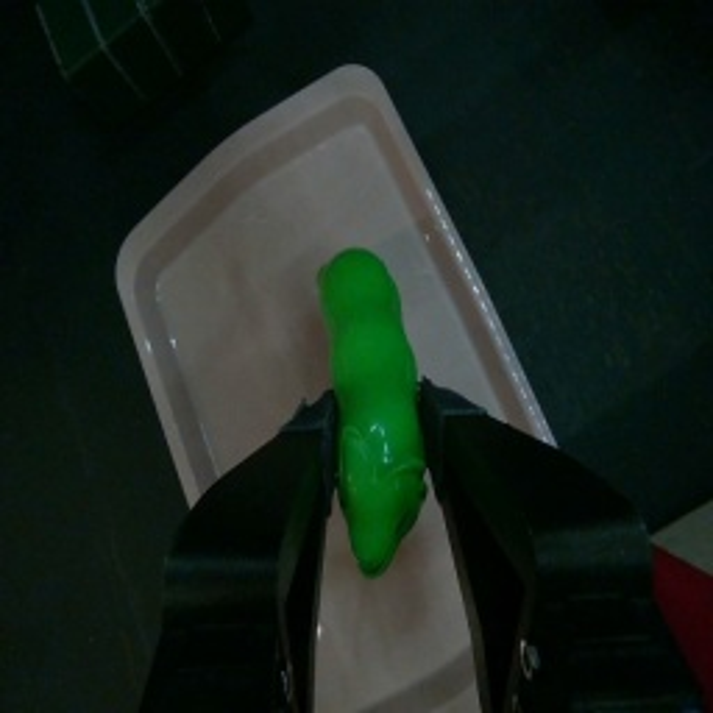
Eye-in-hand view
What's the distance from my viewpoint to the flat pink tray at (210,238)?
Answer:
Approximately 217 mm.
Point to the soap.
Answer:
I can't see the soap here.
